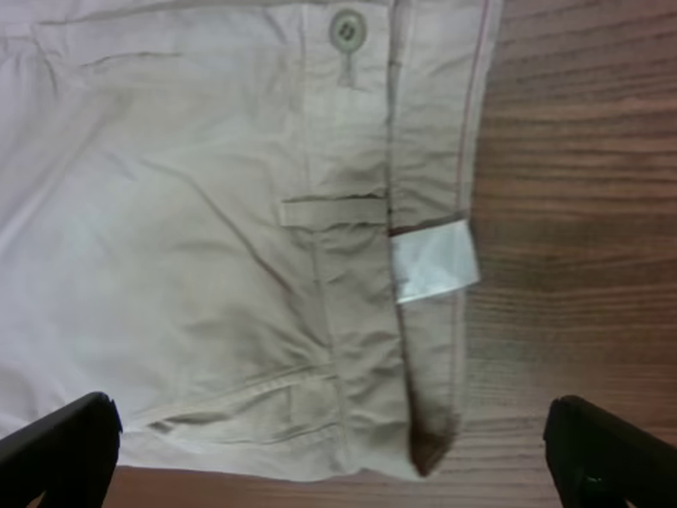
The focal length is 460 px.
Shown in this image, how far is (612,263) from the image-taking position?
0.228 metres

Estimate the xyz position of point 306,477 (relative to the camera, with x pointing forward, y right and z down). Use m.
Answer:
(0.292, -0.020, 0.143)

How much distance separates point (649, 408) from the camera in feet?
0.806

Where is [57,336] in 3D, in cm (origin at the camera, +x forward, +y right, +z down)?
(31.8, -19.9, 5.8)

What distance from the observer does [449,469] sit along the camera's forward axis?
0.284 m

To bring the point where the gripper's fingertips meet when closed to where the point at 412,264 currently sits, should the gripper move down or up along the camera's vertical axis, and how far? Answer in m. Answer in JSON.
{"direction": "up", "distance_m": 0.029}

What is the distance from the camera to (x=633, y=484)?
70 mm

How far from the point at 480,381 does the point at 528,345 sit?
0.113ft

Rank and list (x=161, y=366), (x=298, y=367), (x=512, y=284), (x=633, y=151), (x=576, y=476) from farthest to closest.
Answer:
(x=161, y=366)
(x=298, y=367)
(x=512, y=284)
(x=633, y=151)
(x=576, y=476)

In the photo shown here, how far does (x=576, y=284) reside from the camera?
235mm

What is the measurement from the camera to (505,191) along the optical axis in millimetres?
229

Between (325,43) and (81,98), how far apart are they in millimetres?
148

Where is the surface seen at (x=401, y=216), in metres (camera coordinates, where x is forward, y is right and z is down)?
(0.243, 0.033, -0.020)

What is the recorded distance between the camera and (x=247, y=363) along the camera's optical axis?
0.924ft

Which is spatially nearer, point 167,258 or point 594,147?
point 594,147

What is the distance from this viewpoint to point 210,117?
248 millimetres

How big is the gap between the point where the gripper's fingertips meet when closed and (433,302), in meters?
0.167

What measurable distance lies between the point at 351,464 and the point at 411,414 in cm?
4.9

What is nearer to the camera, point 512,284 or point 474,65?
point 474,65

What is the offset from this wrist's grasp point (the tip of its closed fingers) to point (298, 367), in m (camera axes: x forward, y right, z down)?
(0.179, -0.022, 0.033)

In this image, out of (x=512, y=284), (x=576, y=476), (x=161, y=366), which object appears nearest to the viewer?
(x=576, y=476)

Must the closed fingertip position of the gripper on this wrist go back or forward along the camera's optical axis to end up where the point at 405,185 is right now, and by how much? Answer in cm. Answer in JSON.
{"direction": "forward", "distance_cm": 14.3}

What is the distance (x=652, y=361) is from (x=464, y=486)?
13.1 cm

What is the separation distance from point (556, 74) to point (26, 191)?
31.2 cm

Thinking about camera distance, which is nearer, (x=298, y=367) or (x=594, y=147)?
(x=594, y=147)

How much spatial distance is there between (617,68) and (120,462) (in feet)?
1.276

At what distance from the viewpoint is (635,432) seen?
0.246 feet
